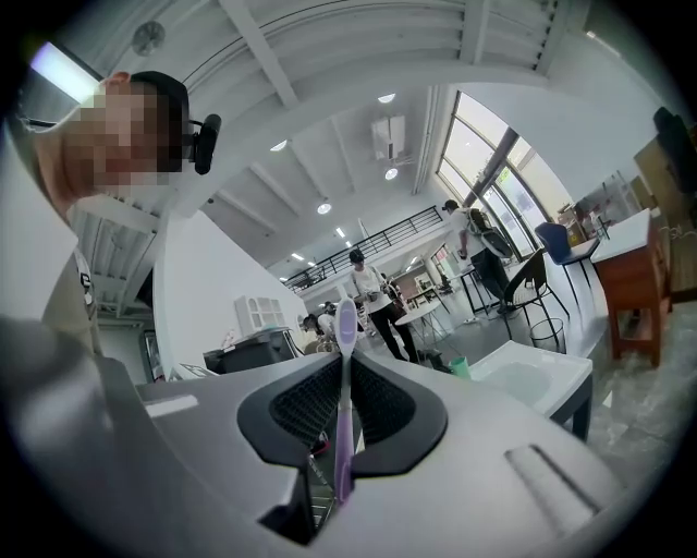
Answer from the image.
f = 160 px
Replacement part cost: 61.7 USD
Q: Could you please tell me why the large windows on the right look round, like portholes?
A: The large windows on the right are not round portholes; they are made of straight-framed panes.
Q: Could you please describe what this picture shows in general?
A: It is a wide fisheye view of a bright, white-walled room with people, tables and chairs, seen from behind a dark gripper, with a person with a blurred face at the left.
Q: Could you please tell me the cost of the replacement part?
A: 61.7 USD
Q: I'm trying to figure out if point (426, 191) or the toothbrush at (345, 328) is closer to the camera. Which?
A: toothbrush at (345, 328)
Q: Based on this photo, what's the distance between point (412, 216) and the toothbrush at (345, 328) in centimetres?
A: 747
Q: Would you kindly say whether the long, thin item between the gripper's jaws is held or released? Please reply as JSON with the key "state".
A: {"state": "held"}
